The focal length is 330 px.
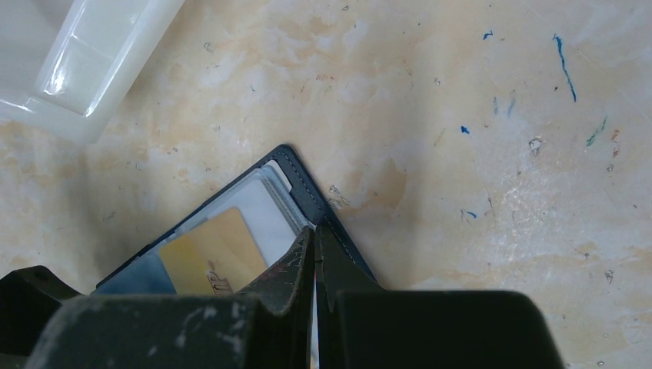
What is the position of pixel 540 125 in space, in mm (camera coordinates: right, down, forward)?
(80, -23, 123)

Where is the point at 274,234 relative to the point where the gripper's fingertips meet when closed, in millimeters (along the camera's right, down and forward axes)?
(-21, 3, 16)

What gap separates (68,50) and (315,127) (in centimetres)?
10.3

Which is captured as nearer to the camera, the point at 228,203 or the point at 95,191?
the point at 228,203

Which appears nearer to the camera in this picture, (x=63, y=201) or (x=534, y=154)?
(x=534, y=154)

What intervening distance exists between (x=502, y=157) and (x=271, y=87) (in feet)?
0.34

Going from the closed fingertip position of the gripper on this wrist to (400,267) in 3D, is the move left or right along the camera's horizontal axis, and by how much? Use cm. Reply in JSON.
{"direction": "right", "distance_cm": 3.7}

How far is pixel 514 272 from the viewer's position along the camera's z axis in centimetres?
13.4

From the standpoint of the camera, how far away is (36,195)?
0.704 ft

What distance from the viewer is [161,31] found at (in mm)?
136

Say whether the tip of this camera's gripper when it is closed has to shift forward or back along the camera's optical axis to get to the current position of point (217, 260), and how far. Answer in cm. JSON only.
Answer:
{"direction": "forward", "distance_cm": 2.5}

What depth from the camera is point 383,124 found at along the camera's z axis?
140 millimetres

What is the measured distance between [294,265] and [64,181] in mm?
189

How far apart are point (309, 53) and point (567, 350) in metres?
0.16

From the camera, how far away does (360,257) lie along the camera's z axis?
153 mm

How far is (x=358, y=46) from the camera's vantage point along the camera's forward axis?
0.14 metres

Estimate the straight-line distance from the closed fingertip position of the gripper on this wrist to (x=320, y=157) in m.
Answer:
0.03

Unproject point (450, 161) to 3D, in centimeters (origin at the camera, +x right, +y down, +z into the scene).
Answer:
(5.0, -1.0, 13.5)

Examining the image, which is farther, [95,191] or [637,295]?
[95,191]

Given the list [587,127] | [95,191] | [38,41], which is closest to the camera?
[587,127]

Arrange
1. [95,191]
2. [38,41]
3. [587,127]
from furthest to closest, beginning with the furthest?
[95,191] > [38,41] > [587,127]

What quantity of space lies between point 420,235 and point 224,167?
100 millimetres

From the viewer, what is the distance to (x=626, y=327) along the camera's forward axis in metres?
0.13

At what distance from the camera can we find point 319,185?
6.05 inches

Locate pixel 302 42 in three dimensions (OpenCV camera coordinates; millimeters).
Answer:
(-10, -63, 145)

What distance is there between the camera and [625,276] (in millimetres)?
123

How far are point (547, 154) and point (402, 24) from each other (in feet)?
0.24
